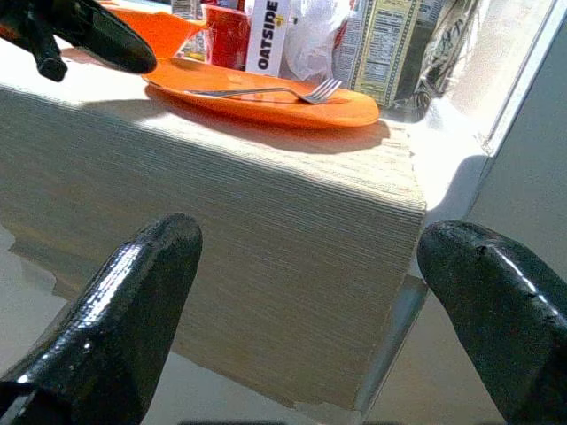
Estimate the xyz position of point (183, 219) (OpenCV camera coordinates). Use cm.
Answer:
(-2.6, 0.3, 9.2)

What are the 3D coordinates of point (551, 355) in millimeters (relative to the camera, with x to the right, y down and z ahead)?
(45, 25, 60)

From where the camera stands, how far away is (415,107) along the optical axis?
1.731ft

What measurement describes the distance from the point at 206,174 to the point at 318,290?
0.311 feet

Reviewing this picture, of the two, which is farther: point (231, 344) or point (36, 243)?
point (36, 243)

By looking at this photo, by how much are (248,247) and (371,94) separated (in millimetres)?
372

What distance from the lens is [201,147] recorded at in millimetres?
206

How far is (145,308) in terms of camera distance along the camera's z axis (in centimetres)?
6.8

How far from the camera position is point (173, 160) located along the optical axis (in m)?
0.213

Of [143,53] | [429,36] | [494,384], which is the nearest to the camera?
[494,384]

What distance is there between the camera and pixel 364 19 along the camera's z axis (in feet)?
1.533

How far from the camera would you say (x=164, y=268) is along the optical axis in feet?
0.251

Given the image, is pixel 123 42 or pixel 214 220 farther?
pixel 123 42

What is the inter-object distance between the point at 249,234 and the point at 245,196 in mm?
24

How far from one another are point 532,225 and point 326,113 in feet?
0.529

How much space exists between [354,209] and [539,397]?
0.127 meters

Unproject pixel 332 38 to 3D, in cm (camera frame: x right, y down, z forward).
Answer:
(6.6, -22.7, 48.4)

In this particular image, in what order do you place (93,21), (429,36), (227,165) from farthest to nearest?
(429,36)
(93,21)
(227,165)

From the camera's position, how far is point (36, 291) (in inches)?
14.00

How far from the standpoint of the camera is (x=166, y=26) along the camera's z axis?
1.390 ft

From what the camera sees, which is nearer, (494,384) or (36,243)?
(494,384)

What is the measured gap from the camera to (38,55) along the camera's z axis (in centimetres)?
20.1

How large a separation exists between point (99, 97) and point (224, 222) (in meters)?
0.138
